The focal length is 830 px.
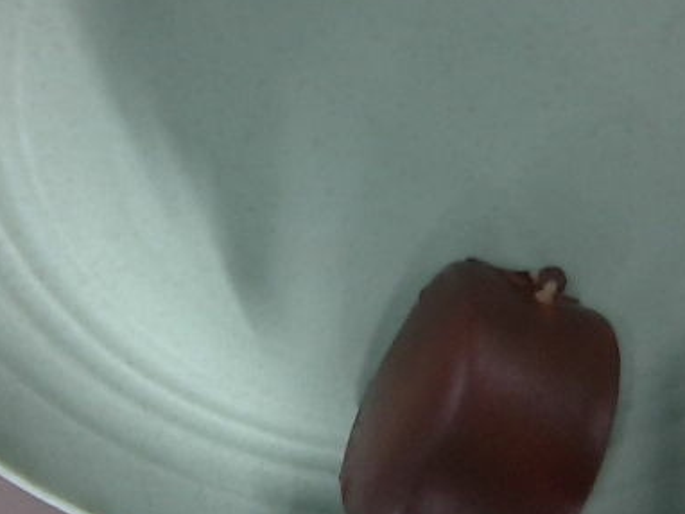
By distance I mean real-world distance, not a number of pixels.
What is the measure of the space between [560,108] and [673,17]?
22 mm

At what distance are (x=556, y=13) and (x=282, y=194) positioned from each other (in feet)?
0.185

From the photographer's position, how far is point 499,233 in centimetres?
15.2

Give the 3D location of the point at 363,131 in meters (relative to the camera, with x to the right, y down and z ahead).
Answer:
(0.004, -0.021, 0.140)

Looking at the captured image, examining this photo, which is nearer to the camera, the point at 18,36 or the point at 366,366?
the point at 18,36

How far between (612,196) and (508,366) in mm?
36

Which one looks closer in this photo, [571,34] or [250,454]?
[571,34]

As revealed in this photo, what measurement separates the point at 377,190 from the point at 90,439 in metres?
0.082

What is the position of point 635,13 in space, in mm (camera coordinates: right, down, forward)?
(44, -37, 124)

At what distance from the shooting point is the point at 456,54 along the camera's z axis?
130 millimetres

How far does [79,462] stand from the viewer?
175 mm

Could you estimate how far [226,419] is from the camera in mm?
184

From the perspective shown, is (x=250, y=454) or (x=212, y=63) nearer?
(x=212, y=63)

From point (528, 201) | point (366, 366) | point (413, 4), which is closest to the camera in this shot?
point (413, 4)

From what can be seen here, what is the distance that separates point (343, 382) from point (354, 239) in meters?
0.039

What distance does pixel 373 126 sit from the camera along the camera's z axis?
139 millimetres

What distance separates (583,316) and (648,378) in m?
0.035

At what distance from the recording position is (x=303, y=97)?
137 mm

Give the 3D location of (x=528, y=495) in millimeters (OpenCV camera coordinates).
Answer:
(32, 41, 142)

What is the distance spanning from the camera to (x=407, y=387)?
14.9cm

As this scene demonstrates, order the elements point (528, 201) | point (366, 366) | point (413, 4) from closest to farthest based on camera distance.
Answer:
1. point (413, 4)
2. point (528, 201)
3. point (366, 366)

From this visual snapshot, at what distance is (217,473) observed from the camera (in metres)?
0.187

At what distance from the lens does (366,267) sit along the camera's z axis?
15.9 cm
